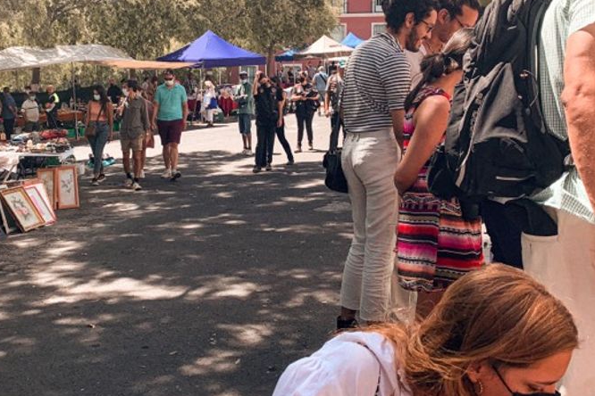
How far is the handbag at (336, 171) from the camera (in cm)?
464.5
